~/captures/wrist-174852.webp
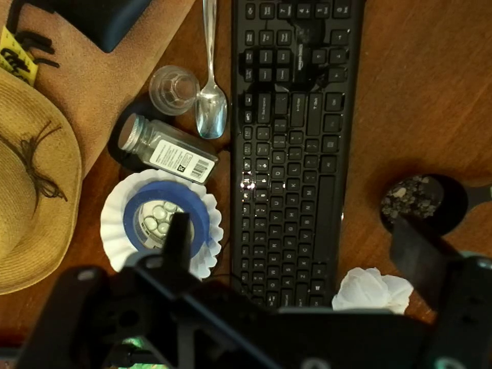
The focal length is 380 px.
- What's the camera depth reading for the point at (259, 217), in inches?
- 18.2 in
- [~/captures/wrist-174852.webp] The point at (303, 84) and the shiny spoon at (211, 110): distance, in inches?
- 4.1 in
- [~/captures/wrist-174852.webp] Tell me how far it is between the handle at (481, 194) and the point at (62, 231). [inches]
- 19.9 in
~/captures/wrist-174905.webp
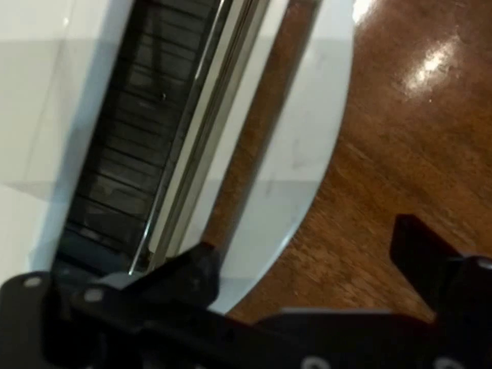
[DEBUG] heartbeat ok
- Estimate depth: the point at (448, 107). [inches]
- 11.7 in
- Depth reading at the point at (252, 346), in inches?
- 3.0 in
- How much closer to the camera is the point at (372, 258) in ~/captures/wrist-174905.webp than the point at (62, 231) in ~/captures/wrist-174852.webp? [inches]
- 6.8 in
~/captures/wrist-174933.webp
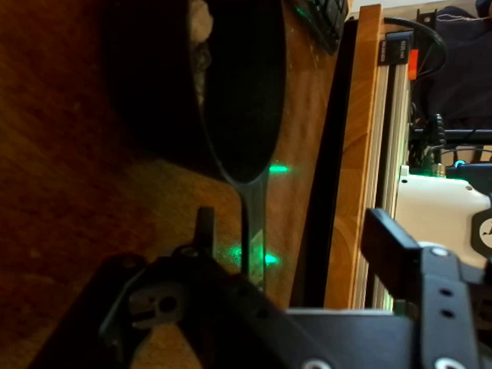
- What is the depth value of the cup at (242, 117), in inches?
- 6.6 in
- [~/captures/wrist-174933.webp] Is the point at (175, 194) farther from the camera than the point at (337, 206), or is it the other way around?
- the point at (337, 206)
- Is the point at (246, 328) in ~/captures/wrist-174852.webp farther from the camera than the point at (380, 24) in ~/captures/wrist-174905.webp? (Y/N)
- N
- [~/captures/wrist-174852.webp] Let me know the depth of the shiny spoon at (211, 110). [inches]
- 16.7 in
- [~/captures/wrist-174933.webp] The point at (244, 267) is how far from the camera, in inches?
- 6.0 in
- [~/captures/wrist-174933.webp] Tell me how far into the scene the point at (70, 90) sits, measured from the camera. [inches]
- 4.3 in
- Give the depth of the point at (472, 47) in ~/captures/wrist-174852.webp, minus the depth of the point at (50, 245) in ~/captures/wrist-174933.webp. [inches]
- 12.1 in
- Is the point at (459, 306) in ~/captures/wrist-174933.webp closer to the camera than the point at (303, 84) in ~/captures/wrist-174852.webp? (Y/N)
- Y
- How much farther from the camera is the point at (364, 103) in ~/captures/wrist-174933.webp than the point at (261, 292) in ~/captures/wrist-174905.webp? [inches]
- 6.5 in
